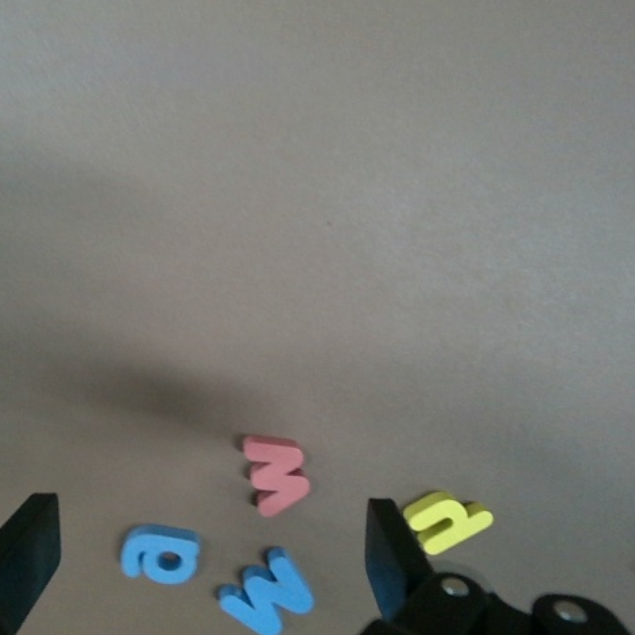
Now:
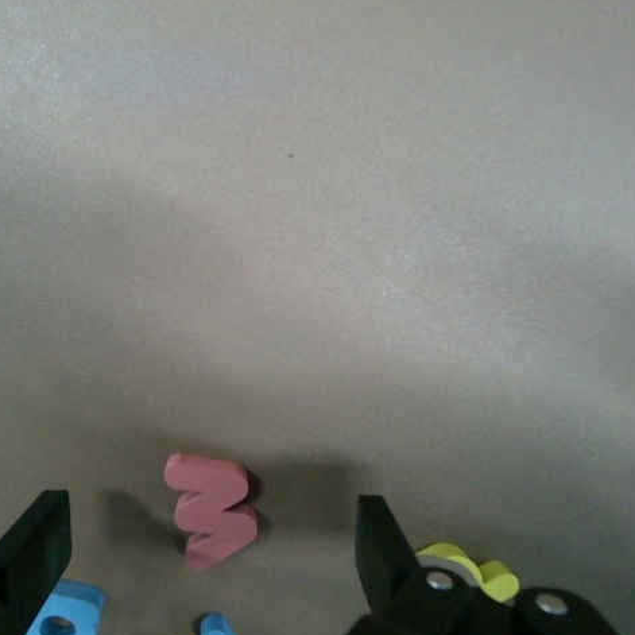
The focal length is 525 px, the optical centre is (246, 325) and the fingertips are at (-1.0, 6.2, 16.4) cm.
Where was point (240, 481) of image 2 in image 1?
[297, 454]
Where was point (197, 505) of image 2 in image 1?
[266, 471]
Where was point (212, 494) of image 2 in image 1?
[277, 463]
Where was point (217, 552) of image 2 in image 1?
[280, 503]
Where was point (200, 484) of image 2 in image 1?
[268, 456]
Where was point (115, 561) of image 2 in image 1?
[206, 512]
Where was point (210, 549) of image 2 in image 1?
[275, 501]
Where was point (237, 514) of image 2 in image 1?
[295, 476]
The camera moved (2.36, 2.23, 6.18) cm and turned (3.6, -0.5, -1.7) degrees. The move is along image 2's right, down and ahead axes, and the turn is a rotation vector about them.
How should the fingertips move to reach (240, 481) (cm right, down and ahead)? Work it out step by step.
In image 1: (297, 454)
Lens distortion: small
Corrected for the turn = (297, 454) rotated by (-3.6, 0.5, 1.7) degrees = (298, 491)
Parallax in x = 298 − 240 = 58 px
Pixels from centre = 298 − 246 = 52 px
Depth = (focal length × move right − pixels from centre × move ahead) ÷ parallax = (525 × 2.36 − 52 × 6.18) ÷ 58 = (1239 − 321.36) ÷ 58 = 917.64 ÷ 58 = 15.8 cm
Right of the camera = (x − centre x) × depth ÷ focal length = (240 − 246) × 15.8 ÷ 525 = -0.2 cm
Down from the camera = (y − centre y) × depth ÷ focal length = (481 − 325) × 15.8 ÷ 525 = 4.7 cm
Offset = (right, down, depth) − fingertips = (-0.2, 4.7, 15.8) − (-1.0, 6.2, 16.4) = (0.8, -1.5, -0.6) cm
Between the fingers? maybe
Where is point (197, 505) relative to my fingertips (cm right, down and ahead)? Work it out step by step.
In image 1: (266, 471)
Lens distortion: small
Corrected for the turn = (266, 471) rotated by (-3.6, 0.5, 1.7) degrees = (266, 508)
Parallax in x = 266 − 197 = 69 px
Pixels from centre = 266 − 246 = 20 px
Depth = (focal length × move right − pixels from centre × move ahead) ÷ parallax = (525 × 2.36 − 20 × 6.18) ÷ 69 = (1239 − 123.6) ÷ 69 = 1115.4 ÷ 69 = 16.2 cm
Right of the camera = (x − centre x) × depth ÷ focal length = (197 − 246) × 16.2 ÷ 525 = -1.5 cm
Down from the camera = (y − centre y) × depth ÷ focal length = (505 − 325) × 16.2 ÷ 525 = 5.6 cm
Offset = (right, down, depth) − fingertips = (-1.5, 5.6, 16.2) − (-1.0, 6.2, 16.4) = (-0.5, -0.6, -0.2) cm
Between the fingers? yes
